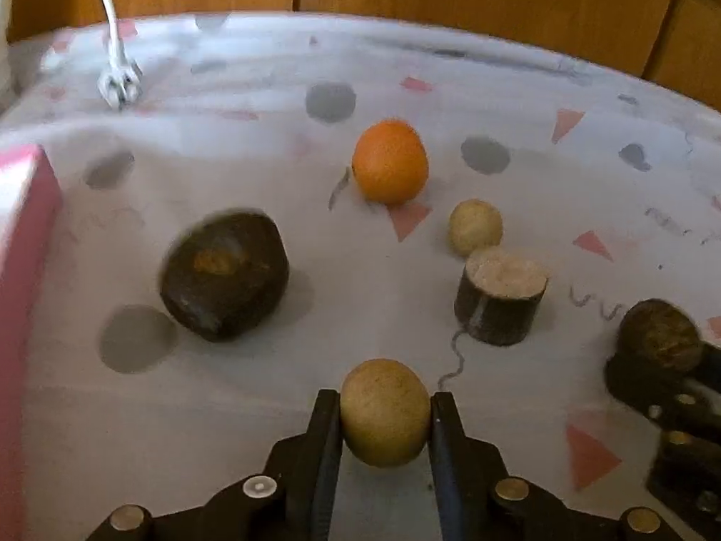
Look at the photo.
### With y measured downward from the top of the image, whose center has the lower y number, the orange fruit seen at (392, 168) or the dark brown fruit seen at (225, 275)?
The orange fruit.

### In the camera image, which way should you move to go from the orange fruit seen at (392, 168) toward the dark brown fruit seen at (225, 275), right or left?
Left.

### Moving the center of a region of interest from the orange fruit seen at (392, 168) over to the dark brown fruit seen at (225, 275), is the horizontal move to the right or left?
Left.

